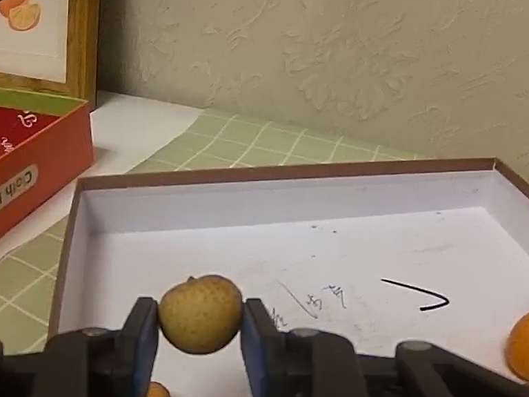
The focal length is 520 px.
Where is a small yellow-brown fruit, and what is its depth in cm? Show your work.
Location: (201, 312)
Edges: (200, 277), (200, 353)
Size in the image = 353 - 277 = 76 px
Actual size ≈ 2.2 cm
Distance from the camera = focal length × actual size / size in the image = 520 × 2.2 / 76 = 15.1 cm
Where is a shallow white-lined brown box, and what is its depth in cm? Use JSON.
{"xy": [381, 253], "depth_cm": 33.4}
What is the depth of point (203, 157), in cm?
46.5
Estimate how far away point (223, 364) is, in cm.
25.5
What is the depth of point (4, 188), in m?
0.343
